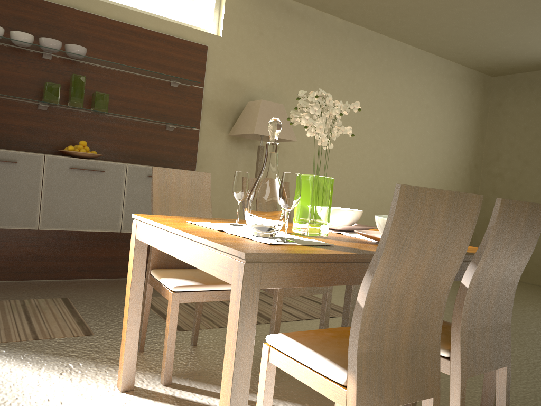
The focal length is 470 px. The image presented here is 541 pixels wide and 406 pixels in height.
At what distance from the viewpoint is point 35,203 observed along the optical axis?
3.50 meters

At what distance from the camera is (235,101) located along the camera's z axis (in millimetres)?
4779

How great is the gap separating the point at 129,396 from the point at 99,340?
73 cm

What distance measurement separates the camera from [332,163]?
5.56 metres

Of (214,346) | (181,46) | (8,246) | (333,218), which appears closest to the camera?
(333,218)

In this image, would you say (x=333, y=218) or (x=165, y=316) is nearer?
(x=333, y=218)

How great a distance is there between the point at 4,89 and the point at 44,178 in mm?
786

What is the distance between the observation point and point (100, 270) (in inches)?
163

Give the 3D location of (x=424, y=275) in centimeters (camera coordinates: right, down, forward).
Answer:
(44, 21, 135)

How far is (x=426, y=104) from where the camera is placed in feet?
21.0

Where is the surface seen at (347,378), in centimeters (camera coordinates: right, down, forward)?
(21, 48, 129)

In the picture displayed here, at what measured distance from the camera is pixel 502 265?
65.8 inches

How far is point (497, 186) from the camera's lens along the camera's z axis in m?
7.01

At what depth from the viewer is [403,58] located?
6080 mm

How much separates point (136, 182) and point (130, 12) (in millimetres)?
1531

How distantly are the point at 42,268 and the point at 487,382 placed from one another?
338cm

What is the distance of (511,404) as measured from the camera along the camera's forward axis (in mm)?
2385

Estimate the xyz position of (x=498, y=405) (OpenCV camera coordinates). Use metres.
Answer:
(0.88, 0.78, 1.80)

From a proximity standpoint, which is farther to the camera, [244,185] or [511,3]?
[511,3]

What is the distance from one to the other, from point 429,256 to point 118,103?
11.3 feet

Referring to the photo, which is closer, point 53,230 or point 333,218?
point 333,218

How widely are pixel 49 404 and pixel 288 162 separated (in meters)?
3.71

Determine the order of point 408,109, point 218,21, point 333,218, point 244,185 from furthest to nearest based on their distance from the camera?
point 408,109 → point 218,21 → point 333,218 → point 244,185
